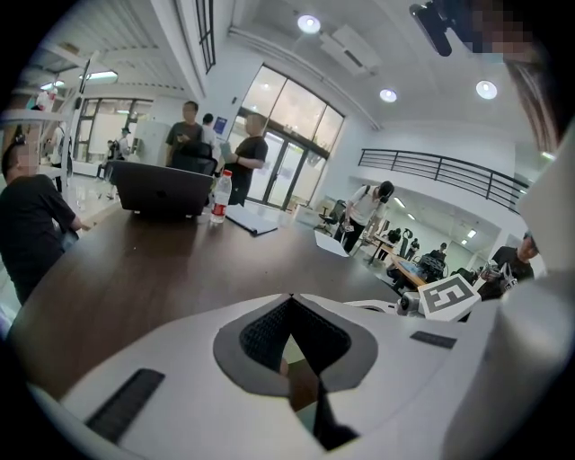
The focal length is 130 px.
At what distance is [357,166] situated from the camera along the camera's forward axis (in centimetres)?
449.9

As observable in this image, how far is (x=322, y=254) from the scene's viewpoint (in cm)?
66.1

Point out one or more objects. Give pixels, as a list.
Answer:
- laptop [162,186]
- water bottle [216,196]

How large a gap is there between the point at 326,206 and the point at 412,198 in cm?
273.0

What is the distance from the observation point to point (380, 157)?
149.05 inches

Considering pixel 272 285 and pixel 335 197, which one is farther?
pixel 335 197

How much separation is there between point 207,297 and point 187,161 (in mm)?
1494

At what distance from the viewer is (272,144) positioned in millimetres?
3646

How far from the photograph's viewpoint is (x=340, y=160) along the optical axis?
4.237 m

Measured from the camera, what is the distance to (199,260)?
320mm

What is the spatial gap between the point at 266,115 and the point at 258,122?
2.812 metres

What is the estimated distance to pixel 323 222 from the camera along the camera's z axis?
4.169 meters

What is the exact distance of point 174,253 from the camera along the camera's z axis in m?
0.295

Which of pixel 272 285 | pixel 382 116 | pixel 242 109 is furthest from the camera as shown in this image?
pixel 382 116

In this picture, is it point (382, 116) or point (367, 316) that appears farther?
point (382, 116)

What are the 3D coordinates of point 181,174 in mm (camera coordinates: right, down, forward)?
(-297, -146, 306)

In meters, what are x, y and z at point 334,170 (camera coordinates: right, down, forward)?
(1.562, -1.954, 4.316)

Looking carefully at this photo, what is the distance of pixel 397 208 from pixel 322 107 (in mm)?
4384
